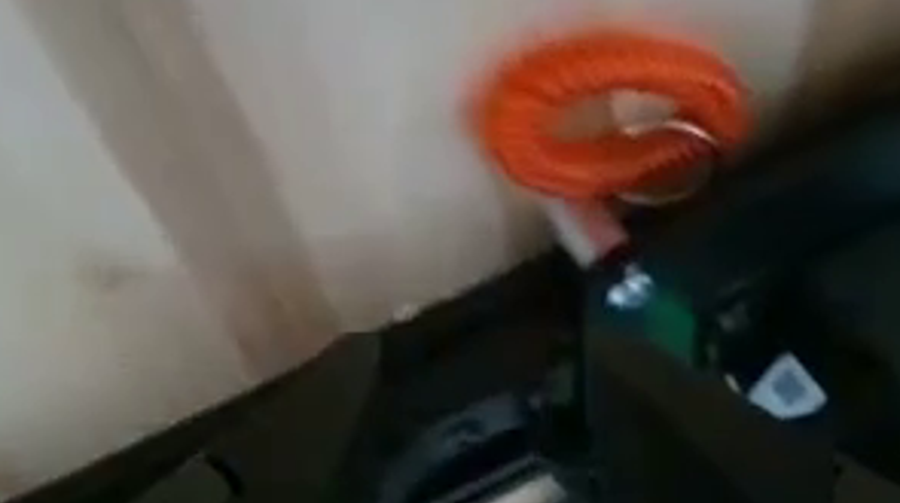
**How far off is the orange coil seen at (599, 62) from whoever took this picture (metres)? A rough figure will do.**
0.18 metres, roughly.

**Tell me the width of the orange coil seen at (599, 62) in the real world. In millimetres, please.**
It measures about 49 millimetres.

